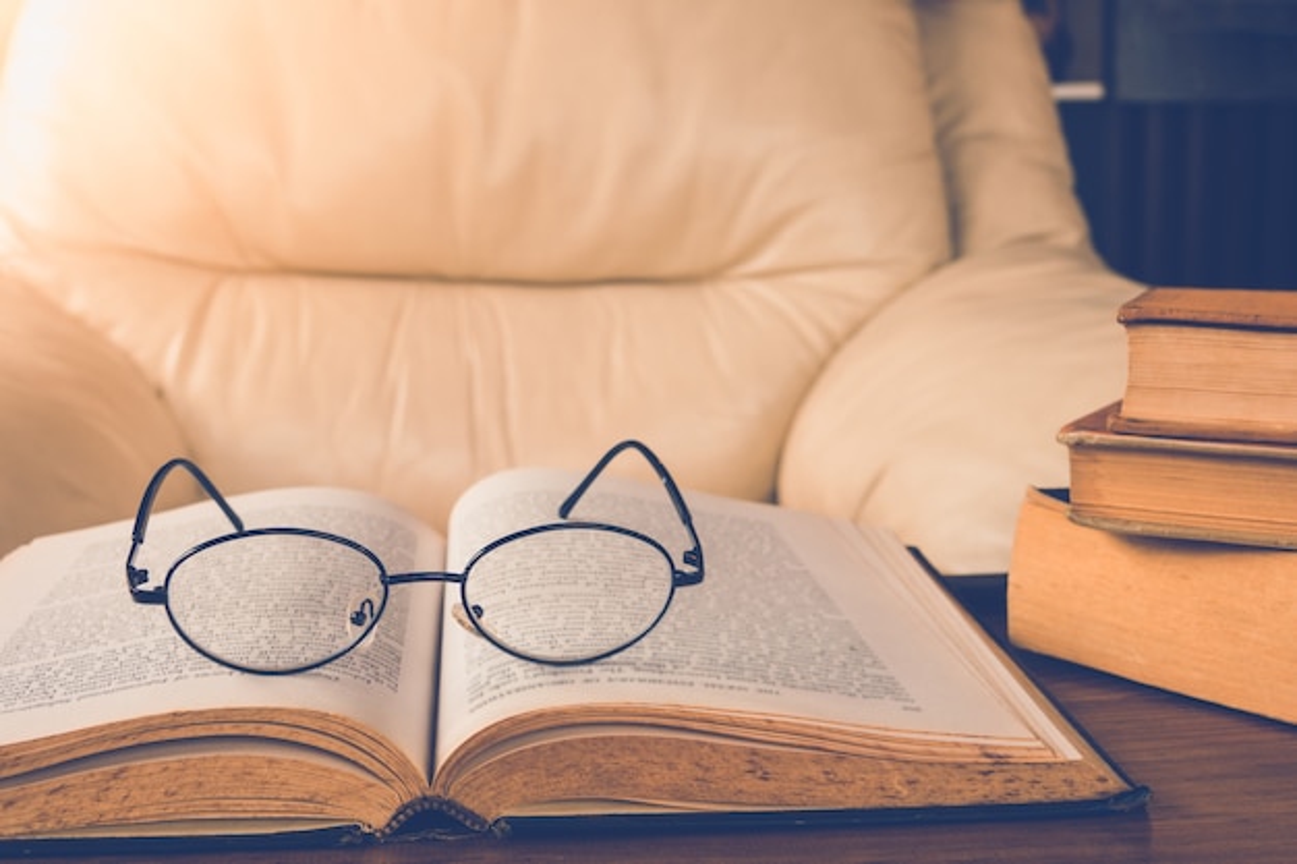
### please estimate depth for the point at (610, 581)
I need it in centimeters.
Maybe 53.0 cm.

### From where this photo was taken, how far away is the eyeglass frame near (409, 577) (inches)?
Depth: 20.4 in.

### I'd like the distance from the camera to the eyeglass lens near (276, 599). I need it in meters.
It's roughly 0.521 m from the lens.

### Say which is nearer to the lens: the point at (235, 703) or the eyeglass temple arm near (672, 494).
The point at (235, 703) is in front.

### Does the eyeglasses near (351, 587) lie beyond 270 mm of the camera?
yes

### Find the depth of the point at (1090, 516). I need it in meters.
It's about 0.509 m away.

